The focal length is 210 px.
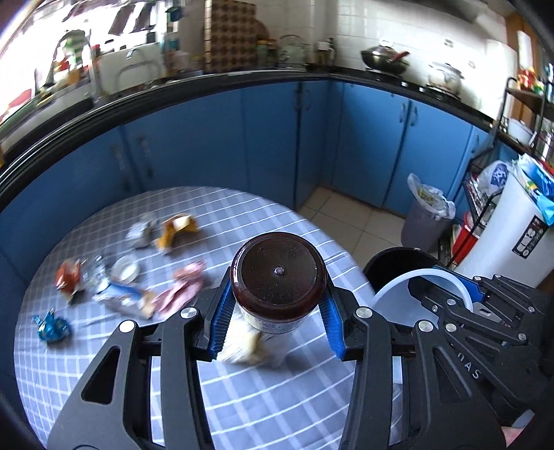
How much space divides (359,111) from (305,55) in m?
0.551

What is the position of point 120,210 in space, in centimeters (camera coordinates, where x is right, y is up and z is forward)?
(-29.7, 2.3, 32.8)

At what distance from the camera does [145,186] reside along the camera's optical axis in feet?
1.396

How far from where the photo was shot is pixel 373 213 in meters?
1.290

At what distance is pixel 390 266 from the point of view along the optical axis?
0.380 m

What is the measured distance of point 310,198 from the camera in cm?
138.6

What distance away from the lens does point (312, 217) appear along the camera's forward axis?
125.0 cm

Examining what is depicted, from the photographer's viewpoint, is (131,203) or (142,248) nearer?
(142,248)

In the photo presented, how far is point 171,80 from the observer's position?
70.4cm

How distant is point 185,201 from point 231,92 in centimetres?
37.8

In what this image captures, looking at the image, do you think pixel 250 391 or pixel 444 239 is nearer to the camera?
pixel 250 391

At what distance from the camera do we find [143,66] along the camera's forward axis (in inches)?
22.13

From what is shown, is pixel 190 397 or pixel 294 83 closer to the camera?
pixel 190 397

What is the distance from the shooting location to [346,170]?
1.282 metres

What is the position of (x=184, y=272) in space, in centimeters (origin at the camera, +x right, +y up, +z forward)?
(-9.0, -4.8, 19.0)

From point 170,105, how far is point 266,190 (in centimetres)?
56.7

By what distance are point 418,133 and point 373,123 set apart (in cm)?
26.3
